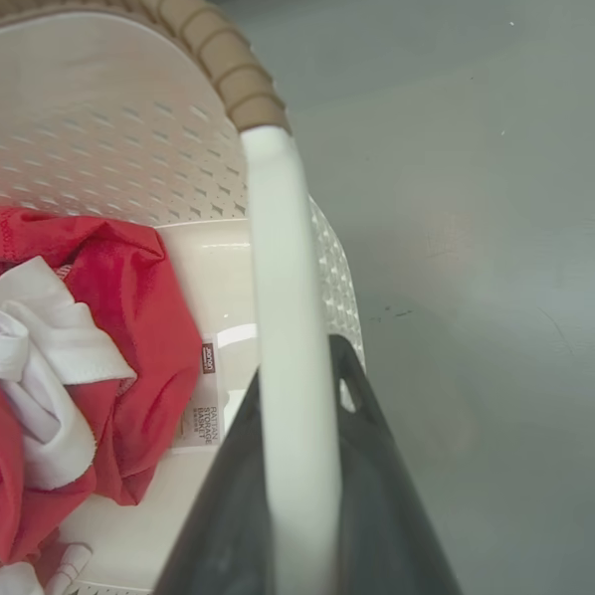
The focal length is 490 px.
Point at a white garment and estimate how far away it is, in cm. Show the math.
Location: (48, 350)
Endpoints: (11, 270), (93, 459)
Size in pixels = √((93 − 11)² + (459 − 270)²) = 206 px
Real size ≈ 8.4 cm
Depth = focal length × real size / size in pixels = 490 × 8.4 / 206 = 20.0 cm
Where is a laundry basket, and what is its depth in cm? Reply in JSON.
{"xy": [53, 89], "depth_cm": 14.7}
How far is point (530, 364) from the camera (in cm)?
34.5
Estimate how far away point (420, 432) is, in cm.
36.8
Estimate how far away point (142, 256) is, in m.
0.232
